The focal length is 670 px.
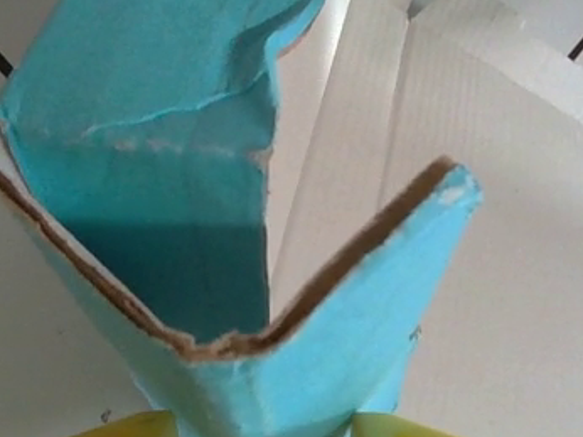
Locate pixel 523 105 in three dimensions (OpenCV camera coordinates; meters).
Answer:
(0.100, -0.049, 0.292)

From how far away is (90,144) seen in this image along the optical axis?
2.38 inches

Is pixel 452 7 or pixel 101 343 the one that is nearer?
pixel 101 343

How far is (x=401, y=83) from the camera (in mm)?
259

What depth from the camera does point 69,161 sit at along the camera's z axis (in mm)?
61

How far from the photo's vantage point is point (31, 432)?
14.7 centimetres

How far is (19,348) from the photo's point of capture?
6.01 inches

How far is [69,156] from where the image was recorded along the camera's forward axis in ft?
0.20

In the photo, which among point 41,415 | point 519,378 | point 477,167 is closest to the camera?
point 41,415

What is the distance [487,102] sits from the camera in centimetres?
28.1

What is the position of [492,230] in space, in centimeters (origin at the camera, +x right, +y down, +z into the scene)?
(7.3, 0.4, 24.9)

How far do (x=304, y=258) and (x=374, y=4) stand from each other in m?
0.12

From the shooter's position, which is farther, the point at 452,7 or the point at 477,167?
the point at 452,7

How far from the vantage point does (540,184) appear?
274mm

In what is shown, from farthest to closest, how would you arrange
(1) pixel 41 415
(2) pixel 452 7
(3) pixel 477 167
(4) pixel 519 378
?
1. (2) pixel 452 7
2. (3) pixel 477 167
3. (4) pixel 519 378
4. (1) pixel 41 415

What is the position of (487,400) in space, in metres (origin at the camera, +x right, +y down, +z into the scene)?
(0.062, 0.057, 0.214)

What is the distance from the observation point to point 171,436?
0.278 ft

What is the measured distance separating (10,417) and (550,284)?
191 mm

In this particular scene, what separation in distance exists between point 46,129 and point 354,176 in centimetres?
17.2

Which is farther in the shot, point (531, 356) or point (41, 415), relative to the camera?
point (531, 356)

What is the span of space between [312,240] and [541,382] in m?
0.09

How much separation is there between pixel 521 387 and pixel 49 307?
0.15m

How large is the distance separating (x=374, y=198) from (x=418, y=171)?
2.5cm
